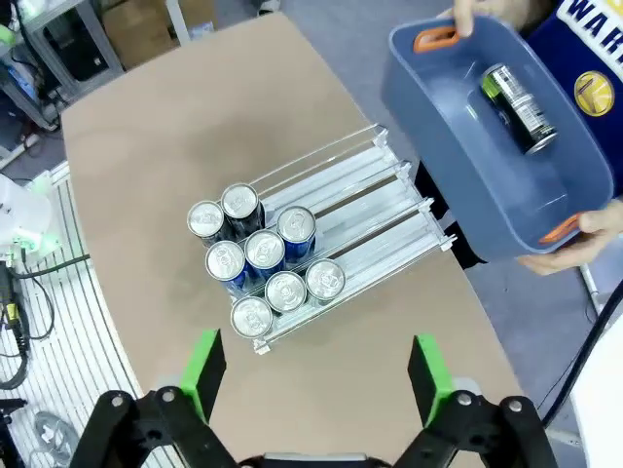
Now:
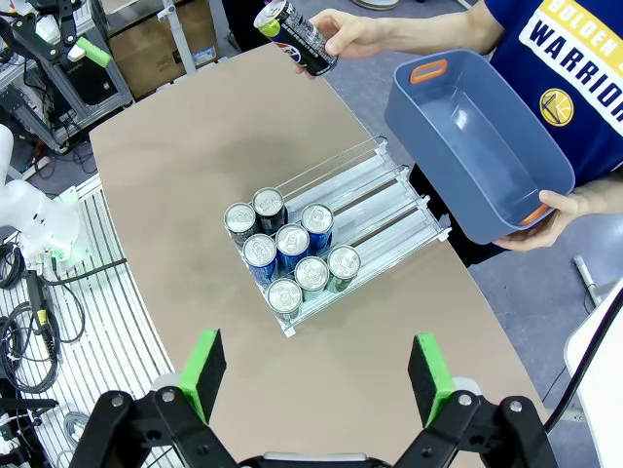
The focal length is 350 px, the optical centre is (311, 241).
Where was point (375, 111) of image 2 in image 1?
[378, 96]
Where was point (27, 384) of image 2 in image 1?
[1, 380]
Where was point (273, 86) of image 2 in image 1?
[261, 64]
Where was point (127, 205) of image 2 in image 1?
[94, 195]
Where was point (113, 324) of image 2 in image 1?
[82, 322]
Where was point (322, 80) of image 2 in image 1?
[320, 59]
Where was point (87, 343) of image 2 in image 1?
[56, 341]
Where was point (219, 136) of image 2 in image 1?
[197, 119]
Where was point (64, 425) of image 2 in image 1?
[34, 425]
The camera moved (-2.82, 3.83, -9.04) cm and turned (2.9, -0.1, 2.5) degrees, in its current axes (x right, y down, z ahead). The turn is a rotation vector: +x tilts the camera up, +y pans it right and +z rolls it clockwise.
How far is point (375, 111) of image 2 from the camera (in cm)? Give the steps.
Same point in image 1: (378, 96)
Lens distortion: too large to triangulate
Depth ≈ 186.8 cm
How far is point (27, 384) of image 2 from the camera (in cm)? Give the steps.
Same point in image 1: (1, 380)
Lens distortion: too large to triangulate
Depth ≈ 66.8 cm
